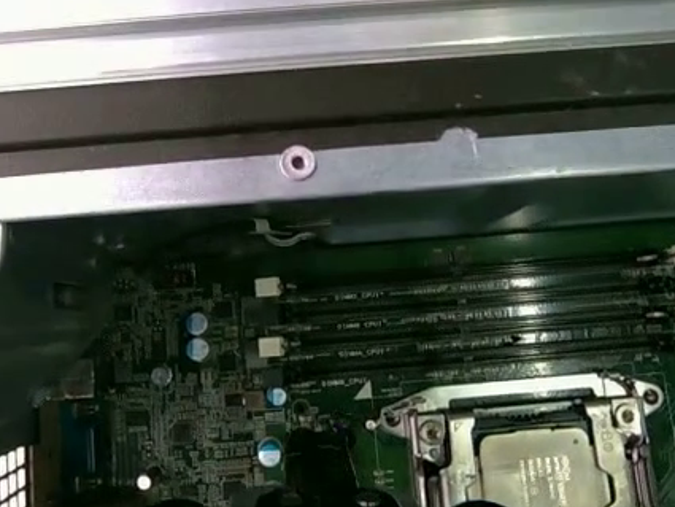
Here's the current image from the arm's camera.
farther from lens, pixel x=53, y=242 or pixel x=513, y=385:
pixel x=513, y=385
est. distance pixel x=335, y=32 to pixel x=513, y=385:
15.8 cm
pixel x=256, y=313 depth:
23.1 cm
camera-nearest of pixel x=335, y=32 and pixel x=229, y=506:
pixel x=229, y=506
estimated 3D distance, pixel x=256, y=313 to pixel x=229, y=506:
6.8 cm
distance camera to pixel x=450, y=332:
23.9 cm
